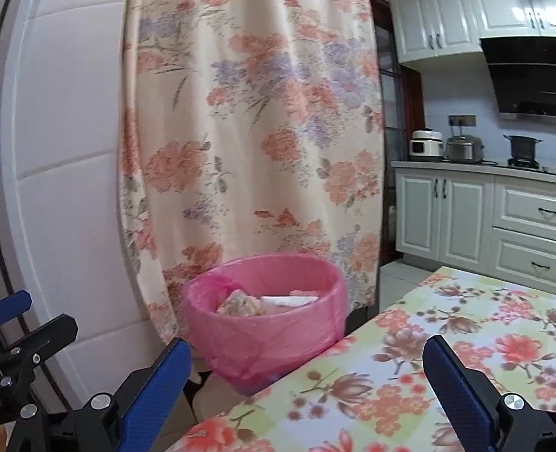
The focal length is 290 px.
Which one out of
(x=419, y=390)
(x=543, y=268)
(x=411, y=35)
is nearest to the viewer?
(x=419, y=390)

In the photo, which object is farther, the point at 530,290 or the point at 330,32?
the point at 330,32

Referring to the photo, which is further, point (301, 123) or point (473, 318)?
point (301, 123)

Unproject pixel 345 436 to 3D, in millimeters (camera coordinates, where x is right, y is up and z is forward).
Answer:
(60, -198, 221)

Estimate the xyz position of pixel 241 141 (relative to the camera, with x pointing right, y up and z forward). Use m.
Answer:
(-0.076, 0.173, 0.578)

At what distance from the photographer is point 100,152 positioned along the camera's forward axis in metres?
0.41

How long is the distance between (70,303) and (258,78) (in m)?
0.56

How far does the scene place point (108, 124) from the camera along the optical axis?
40.9 centimetres

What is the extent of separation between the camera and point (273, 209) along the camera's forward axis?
0.62m

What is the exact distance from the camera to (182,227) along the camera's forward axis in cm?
51.5

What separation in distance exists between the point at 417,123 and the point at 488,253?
1294 mm

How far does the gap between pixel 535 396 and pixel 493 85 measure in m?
2.11

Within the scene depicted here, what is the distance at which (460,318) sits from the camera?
1.221 feet

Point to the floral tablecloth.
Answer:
(392, 410)

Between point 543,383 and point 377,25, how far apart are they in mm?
2617

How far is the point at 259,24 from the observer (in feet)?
1.75

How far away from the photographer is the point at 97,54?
0.37 meters

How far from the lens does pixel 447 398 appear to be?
0.241 feet
